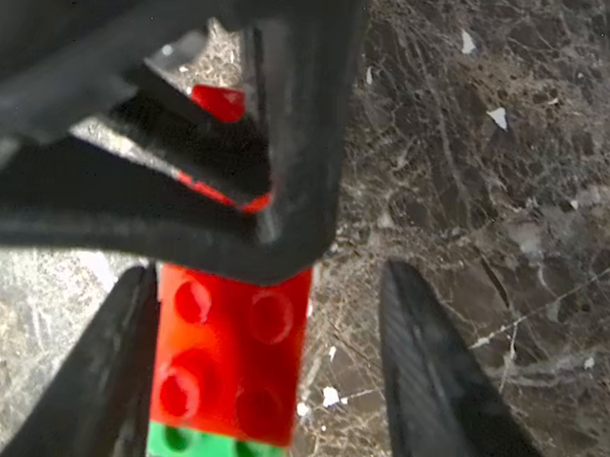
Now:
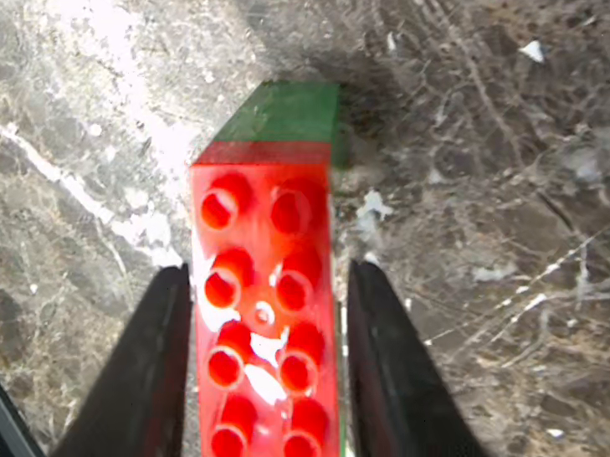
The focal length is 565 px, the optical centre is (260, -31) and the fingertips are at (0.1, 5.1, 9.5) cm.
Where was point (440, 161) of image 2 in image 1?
[393, 205]
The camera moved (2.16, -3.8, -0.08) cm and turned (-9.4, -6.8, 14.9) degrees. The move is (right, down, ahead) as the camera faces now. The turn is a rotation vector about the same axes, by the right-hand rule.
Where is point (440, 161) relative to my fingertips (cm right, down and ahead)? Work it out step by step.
In image 1: (393, 205)
Lens distortion: small
Without the rotation = (393, 205) rotated by (9.4, 6.8, -14.9) degrees = (502, 61)
Shift in y = 61 - 161 = -100 px
Pixels from centre = 61 - (-31) = 92 px
Depth = (focal length × move down - pixels from centre × move ahead) / shift = (565 × (-3.8) - 92 × (-0.08)) / (-100) = (-2147 - (-7.36)) / (-100) = -2139.64 / (-100) = 21.4 cm
Right of the camera ≈ 6.8 cm
Down from the camera ≈ 6.7 cm
From the fingertips = (right, down, depth) - fingertips = (6.8, 6.7, 21.4) - (0.1, 5.1, 9.5) = (6.7, 1.6, 11.9) cm
Would the fingertips close on that exact spot? no
